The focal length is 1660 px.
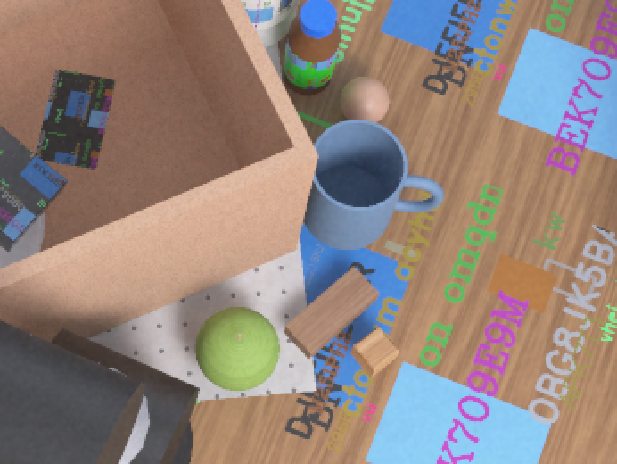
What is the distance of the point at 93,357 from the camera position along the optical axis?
1.224 m

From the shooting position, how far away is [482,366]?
1401mm

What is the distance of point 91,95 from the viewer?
144.7 centimetres

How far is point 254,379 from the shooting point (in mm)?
1333

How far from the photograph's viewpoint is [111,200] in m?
1.417

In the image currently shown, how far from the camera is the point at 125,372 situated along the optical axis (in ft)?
4.011

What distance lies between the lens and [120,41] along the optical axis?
146.6cm

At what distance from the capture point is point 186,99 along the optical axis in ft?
4.769
